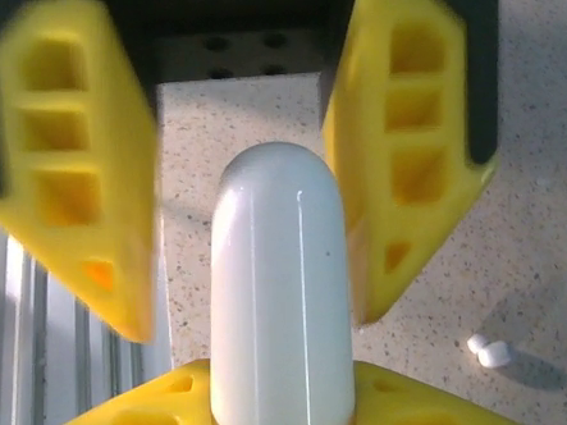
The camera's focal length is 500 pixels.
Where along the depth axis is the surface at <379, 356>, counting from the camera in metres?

0.330 metres

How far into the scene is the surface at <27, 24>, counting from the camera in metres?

0.085 metres

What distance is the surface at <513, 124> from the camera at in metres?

0.385 metres

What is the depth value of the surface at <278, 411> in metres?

0.066 metres

